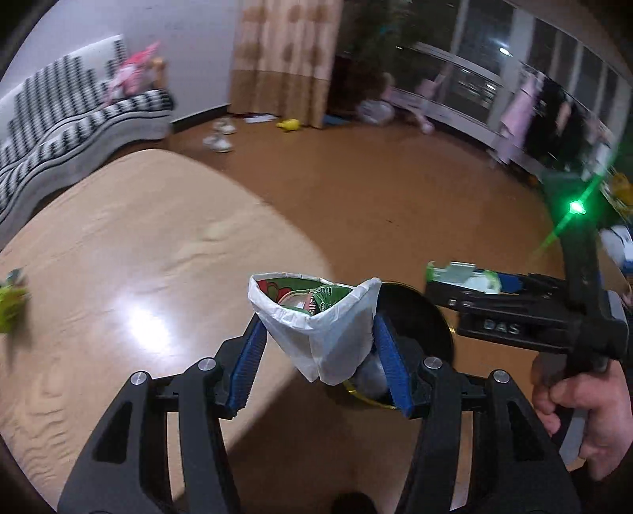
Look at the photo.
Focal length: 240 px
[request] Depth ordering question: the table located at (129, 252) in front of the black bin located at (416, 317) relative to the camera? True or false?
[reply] True.
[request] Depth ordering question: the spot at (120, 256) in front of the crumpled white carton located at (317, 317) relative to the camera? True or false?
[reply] False.
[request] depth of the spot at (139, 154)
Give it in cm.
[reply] Depth: 35.6 cm.
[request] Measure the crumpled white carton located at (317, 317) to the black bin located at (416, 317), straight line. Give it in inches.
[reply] About 17.6 in.
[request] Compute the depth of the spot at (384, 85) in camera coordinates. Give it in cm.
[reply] Depth: 188.0 cm.
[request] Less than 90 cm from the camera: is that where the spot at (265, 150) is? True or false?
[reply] False.
